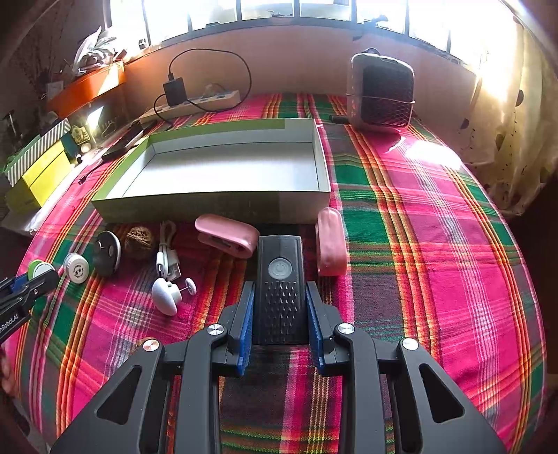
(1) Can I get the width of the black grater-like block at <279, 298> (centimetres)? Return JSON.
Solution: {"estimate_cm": 2.5}
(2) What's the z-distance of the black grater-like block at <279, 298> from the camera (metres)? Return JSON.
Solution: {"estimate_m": 0.105}
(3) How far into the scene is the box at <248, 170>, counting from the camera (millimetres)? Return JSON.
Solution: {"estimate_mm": 229}
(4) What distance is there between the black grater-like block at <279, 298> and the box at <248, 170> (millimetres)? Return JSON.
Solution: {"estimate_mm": 163}
